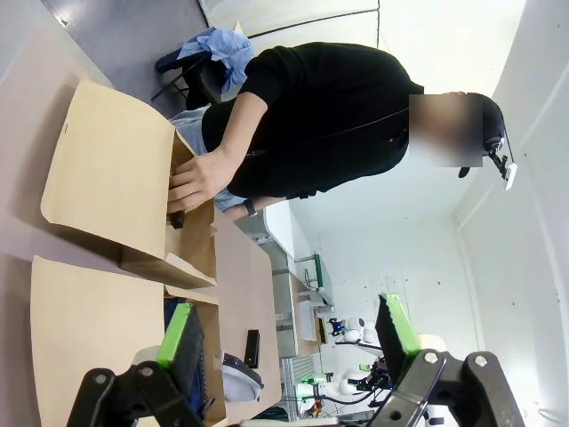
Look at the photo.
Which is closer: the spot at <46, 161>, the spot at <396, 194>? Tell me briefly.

The spot at <46, 161>, I think.

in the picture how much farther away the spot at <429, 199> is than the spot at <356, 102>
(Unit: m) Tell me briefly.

Around 3.03 metres deeper.

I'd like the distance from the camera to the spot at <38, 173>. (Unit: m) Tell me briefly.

Depth: 0.31 metres.

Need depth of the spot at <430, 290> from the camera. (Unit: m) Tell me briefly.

Somewhere near 3.58 metres.

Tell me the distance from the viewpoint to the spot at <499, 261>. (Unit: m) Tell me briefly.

I'd say 2.82 metres.

